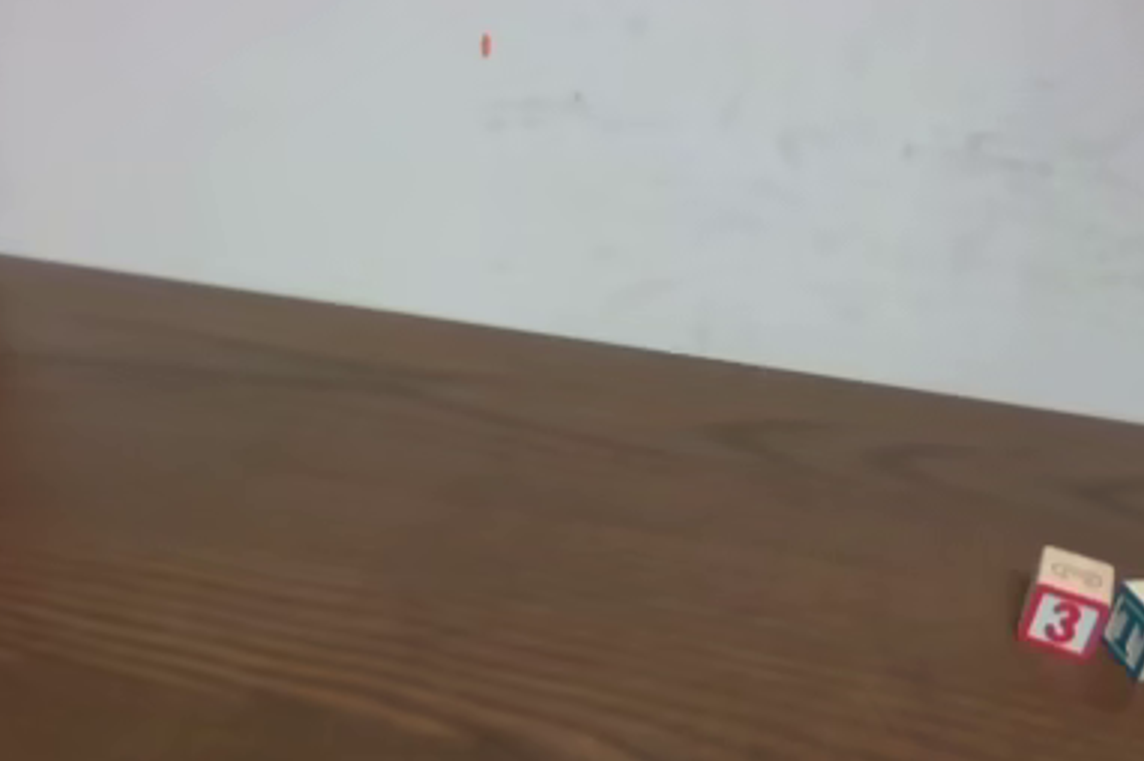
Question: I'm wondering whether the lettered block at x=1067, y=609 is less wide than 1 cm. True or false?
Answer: false

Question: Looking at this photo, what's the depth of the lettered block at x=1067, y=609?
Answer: Around 0.387 m.

